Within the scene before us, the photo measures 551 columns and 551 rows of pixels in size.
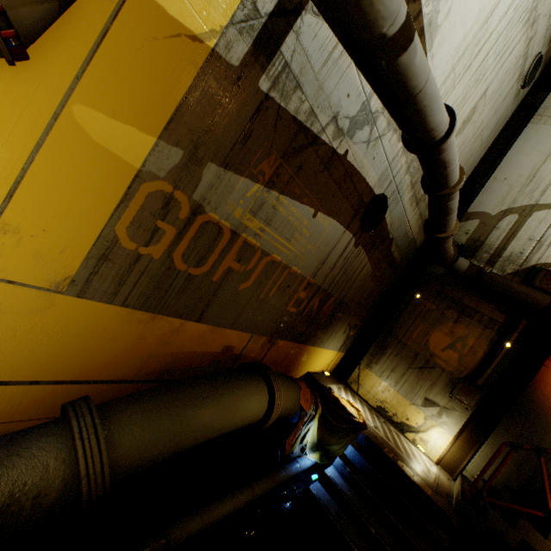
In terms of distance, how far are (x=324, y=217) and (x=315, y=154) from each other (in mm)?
1132

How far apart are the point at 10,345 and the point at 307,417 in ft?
16.0

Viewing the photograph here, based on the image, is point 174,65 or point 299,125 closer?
point 174,65

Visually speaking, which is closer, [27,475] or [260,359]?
[27,475]

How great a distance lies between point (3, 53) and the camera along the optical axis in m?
1.52

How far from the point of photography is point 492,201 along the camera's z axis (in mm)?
8227

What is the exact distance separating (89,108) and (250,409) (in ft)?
11.8

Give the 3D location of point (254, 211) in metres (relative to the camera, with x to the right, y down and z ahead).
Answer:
(-0.28, -0.85, 3.67)

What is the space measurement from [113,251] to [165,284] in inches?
28.8

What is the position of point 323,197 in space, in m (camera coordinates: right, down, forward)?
(0.77, -1.26, 4.46)

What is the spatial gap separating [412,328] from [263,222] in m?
6.68

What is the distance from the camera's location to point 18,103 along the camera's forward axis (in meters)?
1.87

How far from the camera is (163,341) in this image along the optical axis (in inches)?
146

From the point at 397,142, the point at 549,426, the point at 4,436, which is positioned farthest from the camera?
the point at 549,426

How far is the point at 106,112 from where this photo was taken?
2.19 meters

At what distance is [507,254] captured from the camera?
25.1 ft

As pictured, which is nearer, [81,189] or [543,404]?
[81,189]

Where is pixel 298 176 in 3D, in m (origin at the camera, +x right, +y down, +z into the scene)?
(0.32, -1.39, 3.89)

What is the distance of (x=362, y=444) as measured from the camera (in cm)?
596

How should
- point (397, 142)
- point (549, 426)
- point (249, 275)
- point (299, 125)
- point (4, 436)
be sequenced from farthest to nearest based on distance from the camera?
point (549, 426), point (397, 142), point (249, 275), point (299, 125), point (4, 436)

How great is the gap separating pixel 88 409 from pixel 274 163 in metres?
3.26

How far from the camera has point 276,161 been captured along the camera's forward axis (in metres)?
3.51

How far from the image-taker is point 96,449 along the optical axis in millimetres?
2236
